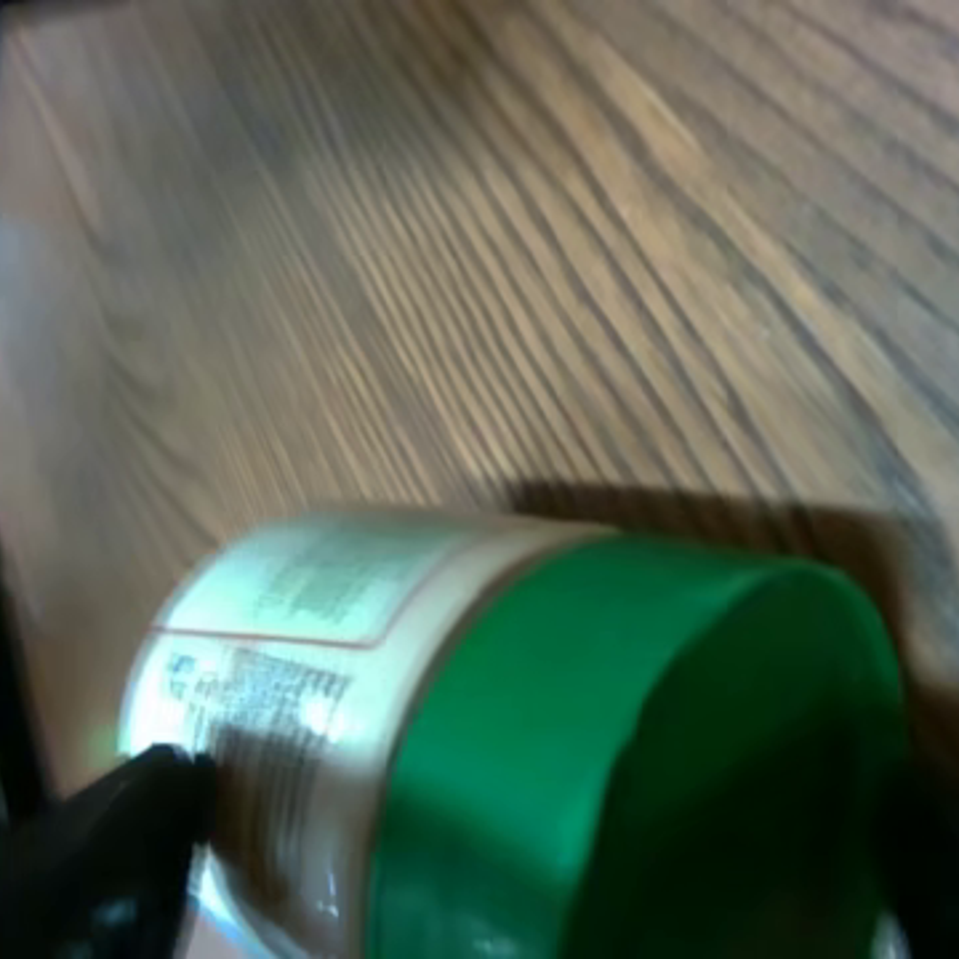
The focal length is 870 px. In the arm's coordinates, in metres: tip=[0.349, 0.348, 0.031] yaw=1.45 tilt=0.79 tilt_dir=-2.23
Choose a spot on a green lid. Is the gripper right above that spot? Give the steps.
Green lid: pixel (622, 733)
Going straight down, the gripper lands at: (547, 793)
Gap right in the image ≈ 0.018 m
Gap up in the image ≈ 0.014 m
Image right, in the arm's axes = (cos(yaw), sin(yaw)) = (cos(1.45), sin(1.45)) = (0.121, 0.993)
Image up, in the arm's axes = (-sin(yaw), cos(yaw)) = (-0.993, 0.121)
Move = gap right · image right + gap up · image up = 0.018 · (0.121, 0.993) + 0.014 · (-0.993, 0.121) = (-0.012, 0.020) m
Target = tip + move = (0.349, 0.348) + (-0.012, 0.020) = (0.337, 0.368) m
Distance to move = √((-0.012)² + 0.020²) = 0.023 m
Lined up (within 0.02 m)? 0.023 ≥ 0.02, so no
